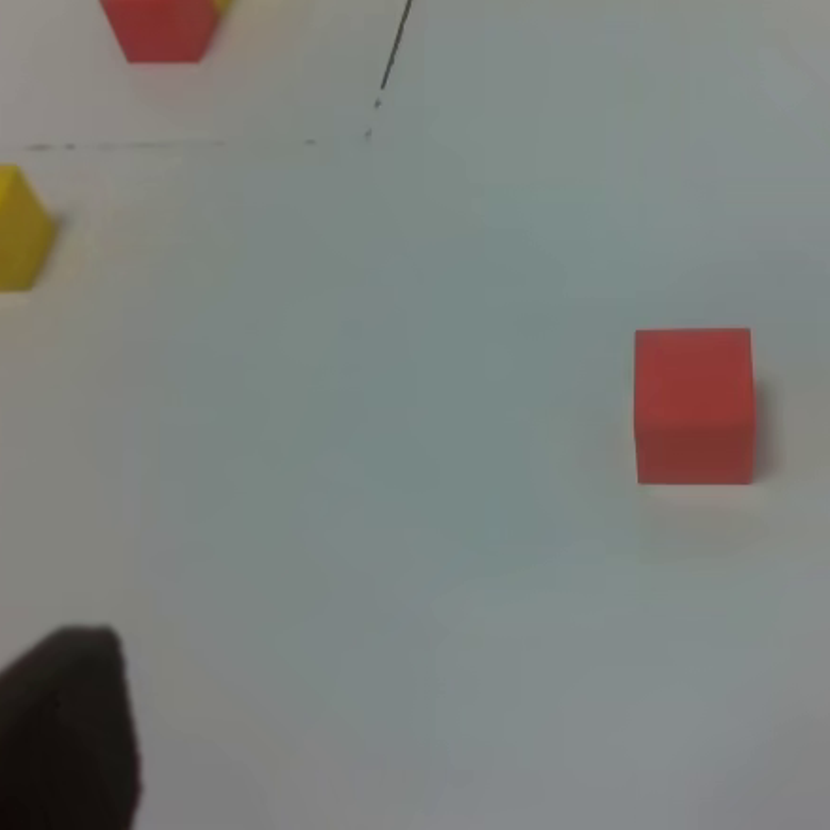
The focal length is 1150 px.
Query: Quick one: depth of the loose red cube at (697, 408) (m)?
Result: Approximately 0.384 metres.
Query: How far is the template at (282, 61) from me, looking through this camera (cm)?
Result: Estimated at 59.7 centimetres.
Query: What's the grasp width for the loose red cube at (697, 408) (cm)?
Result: About 4.1 centimetres, judging by the image.
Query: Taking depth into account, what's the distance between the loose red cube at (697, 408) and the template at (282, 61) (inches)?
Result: Straight line: 12.9 inches.
